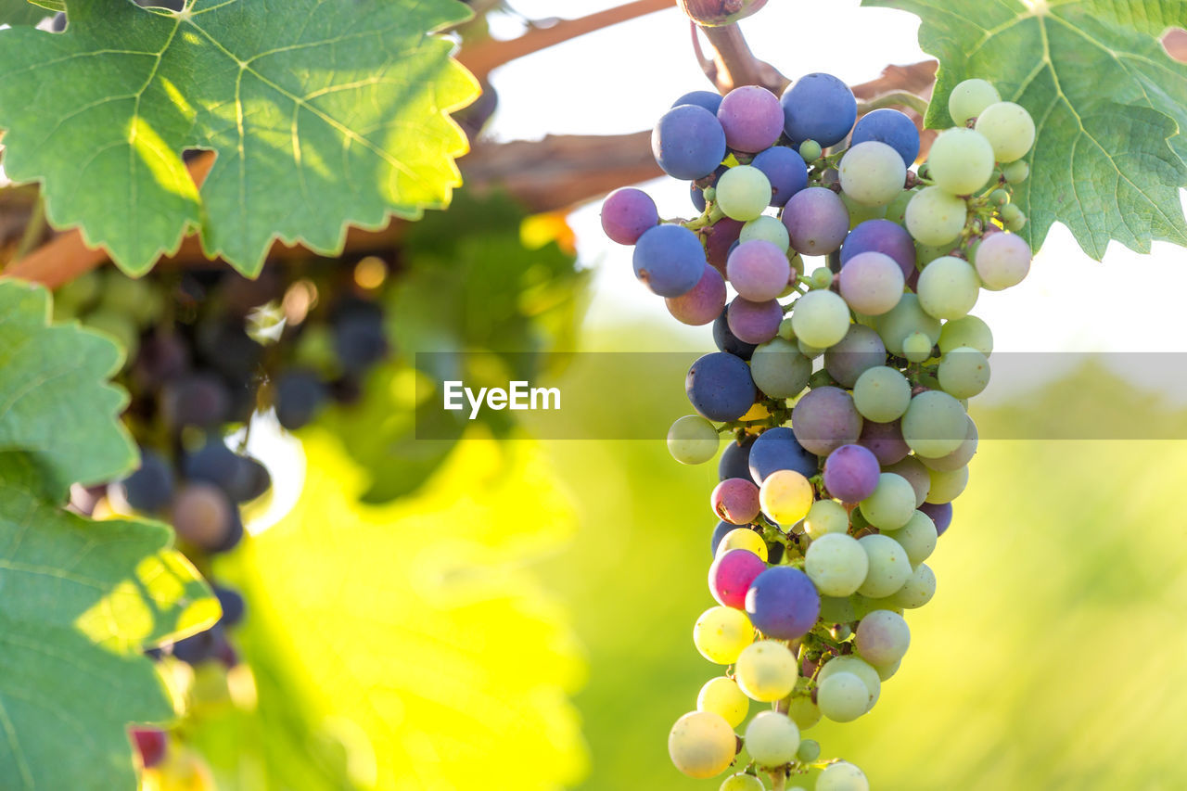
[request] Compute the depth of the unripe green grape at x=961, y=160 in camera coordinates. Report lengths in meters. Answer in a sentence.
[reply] From the lens, the unripe green grape at x=961, y=160 is about 0.231m away.
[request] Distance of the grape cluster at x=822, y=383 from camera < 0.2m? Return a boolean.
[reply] false
